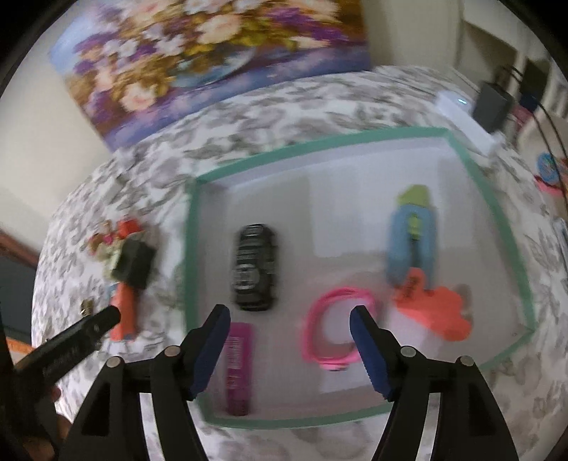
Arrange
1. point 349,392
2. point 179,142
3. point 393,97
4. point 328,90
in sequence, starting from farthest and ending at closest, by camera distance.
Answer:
point 179,142
point 328,90
point 393,97
point 349,392

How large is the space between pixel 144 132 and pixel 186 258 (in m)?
0.38

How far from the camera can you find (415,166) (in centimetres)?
18.8

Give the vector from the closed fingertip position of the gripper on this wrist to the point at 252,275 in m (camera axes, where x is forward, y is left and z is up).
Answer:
(0.025, 0.026, 0.018)

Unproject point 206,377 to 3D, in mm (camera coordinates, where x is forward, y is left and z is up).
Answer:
(71, 32, -50)

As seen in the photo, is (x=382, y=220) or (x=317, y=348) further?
(x=382, y=220)

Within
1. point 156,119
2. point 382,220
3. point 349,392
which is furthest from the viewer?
point 156,119

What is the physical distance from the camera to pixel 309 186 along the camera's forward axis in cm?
20.4

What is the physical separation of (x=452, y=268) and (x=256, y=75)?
16.00 inches

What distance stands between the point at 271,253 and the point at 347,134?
13.5cm

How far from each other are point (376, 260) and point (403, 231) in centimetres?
3.3

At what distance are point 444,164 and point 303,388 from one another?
26.0 centimetres

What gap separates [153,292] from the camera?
0.21 m

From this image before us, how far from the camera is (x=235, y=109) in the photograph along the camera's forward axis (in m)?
0.30

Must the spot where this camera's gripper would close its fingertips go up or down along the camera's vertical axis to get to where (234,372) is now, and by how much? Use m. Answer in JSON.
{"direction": "down", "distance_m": 0.060}

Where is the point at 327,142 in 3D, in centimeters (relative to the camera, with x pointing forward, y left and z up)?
(19.3, -3.8, 10.5)

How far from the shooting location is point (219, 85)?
29.8 cm

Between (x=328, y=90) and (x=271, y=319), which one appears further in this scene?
(x=328, y=90)

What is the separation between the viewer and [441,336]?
0.435ft

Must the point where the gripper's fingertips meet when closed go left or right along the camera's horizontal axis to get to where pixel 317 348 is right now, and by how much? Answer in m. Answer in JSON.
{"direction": "right", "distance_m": 0.021}

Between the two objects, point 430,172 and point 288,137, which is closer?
point 430,172

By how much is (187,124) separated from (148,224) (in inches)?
8.18

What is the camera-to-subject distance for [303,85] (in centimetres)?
29.0

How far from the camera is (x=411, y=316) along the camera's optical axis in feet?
0.43

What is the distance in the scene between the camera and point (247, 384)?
14.7 cm

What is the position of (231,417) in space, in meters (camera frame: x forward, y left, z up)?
(0.131, 0.045, -0.133)

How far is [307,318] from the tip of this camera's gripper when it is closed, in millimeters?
29
